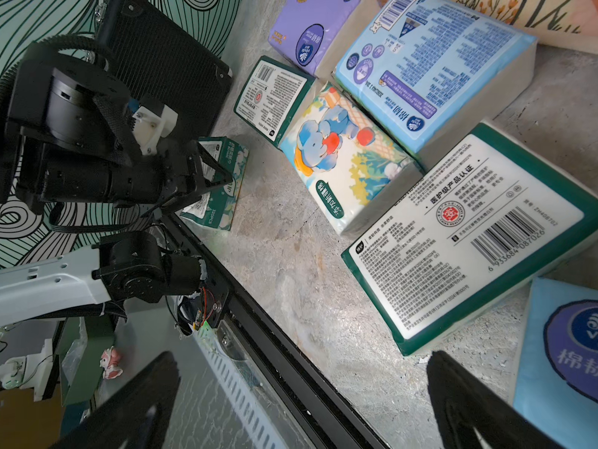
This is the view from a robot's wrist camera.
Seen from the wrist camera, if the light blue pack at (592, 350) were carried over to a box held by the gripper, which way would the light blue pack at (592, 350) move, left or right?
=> left
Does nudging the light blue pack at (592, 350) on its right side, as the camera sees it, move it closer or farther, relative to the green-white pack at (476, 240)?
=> closer
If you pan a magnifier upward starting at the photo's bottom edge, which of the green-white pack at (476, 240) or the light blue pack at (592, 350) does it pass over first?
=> the light blue pack
